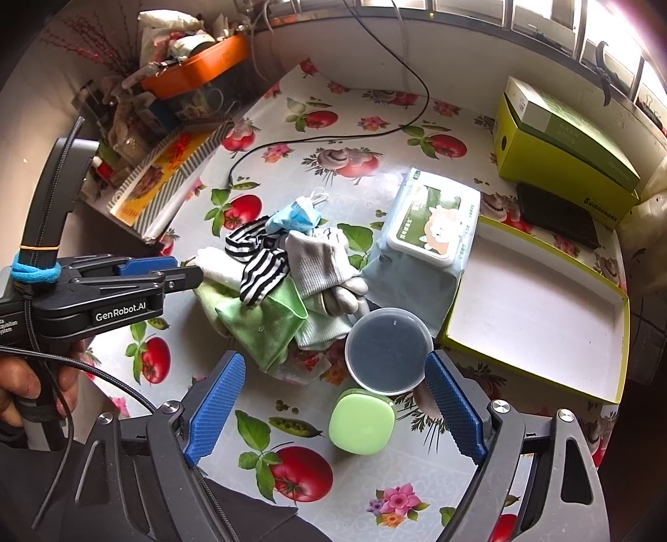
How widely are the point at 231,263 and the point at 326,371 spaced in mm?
153

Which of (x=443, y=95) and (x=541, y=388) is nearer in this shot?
(x=541, y=388)

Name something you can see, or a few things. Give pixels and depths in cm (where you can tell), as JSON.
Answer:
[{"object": "green box", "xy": [558, 141]}, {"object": "blue face mask", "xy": [292, 217], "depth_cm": 25.8}, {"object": "green cloth", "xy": [267, 325], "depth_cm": 22.8}, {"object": "round lidded tub", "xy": [387, 350], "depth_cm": 19.5}, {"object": "open yellow-green tray", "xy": [533, 308], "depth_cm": 23.1}, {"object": "grey sock", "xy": [317, 262], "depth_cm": 21.5}]

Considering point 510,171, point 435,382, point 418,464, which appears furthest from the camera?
point 510,171

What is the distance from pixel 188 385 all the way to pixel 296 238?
22.9 cm

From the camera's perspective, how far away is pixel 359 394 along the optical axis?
18.4 centimetres

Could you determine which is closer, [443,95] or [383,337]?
[383,337]

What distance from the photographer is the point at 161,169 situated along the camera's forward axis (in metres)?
0.48

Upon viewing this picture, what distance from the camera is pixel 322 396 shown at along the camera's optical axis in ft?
0.79

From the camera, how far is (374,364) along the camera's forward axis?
0.19m

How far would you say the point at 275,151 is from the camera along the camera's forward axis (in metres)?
0.41

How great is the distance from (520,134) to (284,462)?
1.630 ft

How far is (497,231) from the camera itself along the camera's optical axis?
0.842 feet

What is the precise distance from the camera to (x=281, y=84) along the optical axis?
40.8 centimetres

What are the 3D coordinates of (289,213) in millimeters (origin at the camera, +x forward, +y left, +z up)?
(262, 46, 74)

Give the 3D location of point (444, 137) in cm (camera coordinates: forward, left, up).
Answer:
(36.7, -19.6, 25.6)

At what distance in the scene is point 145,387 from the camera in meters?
0.27

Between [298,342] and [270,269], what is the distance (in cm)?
7.3
